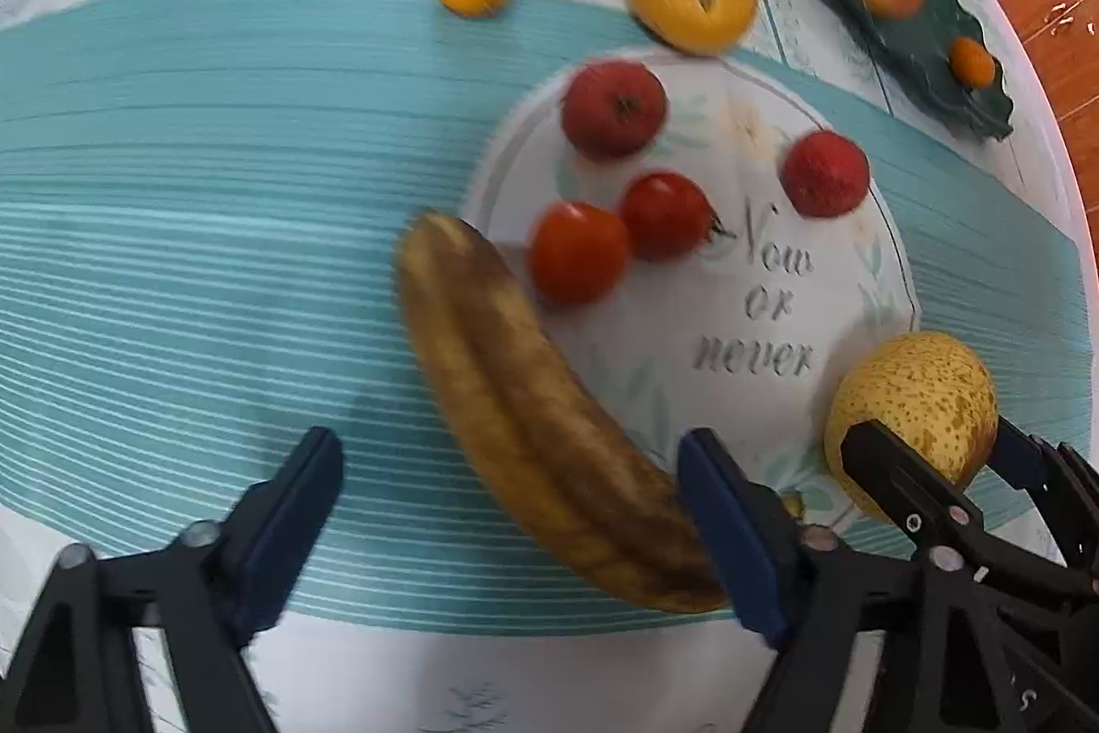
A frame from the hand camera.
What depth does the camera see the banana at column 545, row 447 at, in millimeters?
104
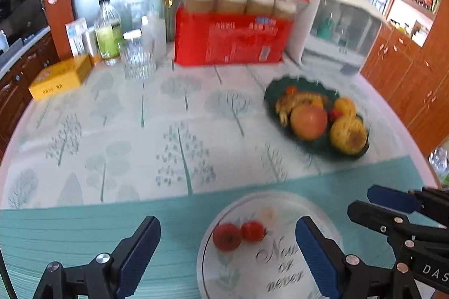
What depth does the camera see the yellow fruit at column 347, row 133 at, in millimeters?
273
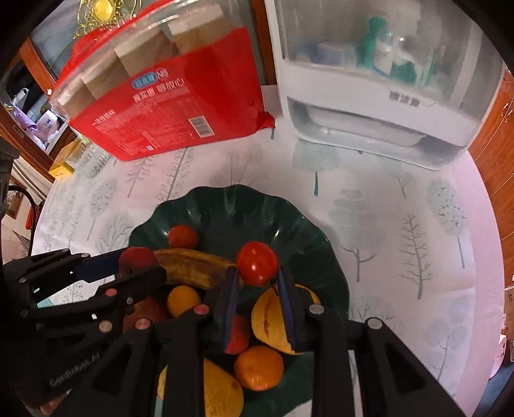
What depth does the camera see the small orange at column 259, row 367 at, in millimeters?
112
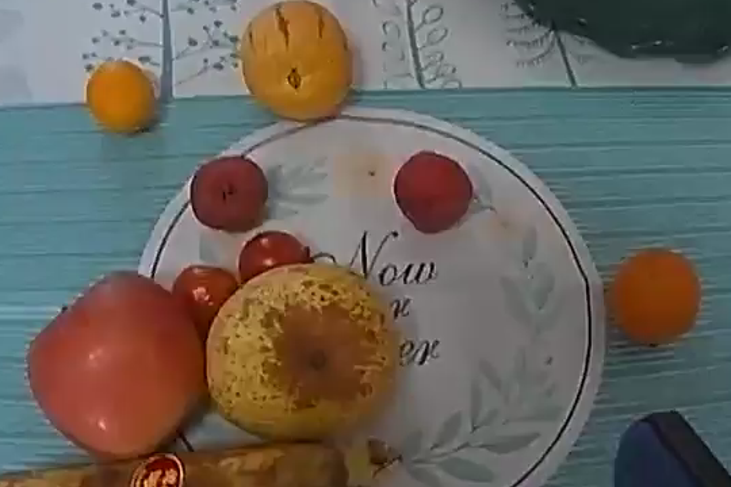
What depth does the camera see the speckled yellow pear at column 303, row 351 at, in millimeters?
279
